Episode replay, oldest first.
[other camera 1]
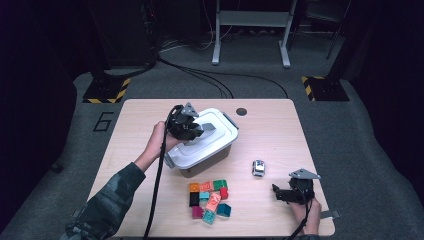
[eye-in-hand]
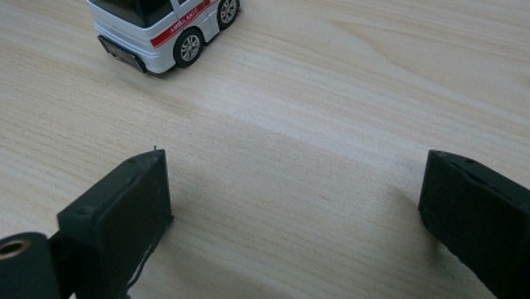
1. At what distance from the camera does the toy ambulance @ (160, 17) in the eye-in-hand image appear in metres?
0.109 metres
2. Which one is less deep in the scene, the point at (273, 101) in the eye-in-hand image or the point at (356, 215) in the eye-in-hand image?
The point at (356, 215) in the eye-in-hand image
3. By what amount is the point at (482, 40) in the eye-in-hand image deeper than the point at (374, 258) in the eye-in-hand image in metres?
0.044 metres
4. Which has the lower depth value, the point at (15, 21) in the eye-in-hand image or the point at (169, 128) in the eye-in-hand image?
The point at (169, 128) in the eye-in-hand image
